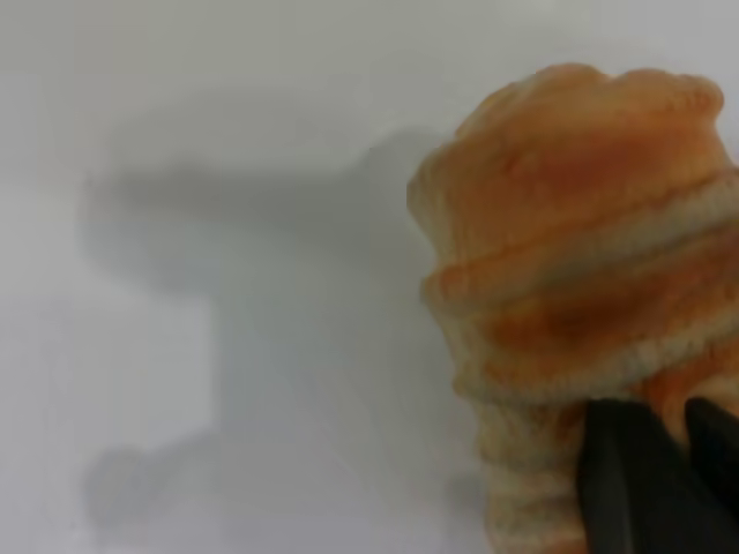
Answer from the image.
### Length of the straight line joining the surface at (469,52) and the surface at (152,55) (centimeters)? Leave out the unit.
7.1

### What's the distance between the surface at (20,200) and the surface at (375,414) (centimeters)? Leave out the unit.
8.6

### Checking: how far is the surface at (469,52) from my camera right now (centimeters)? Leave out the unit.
16.7

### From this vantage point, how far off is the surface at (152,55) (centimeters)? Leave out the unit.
15.0

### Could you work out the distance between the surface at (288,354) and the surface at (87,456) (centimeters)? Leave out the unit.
4.5

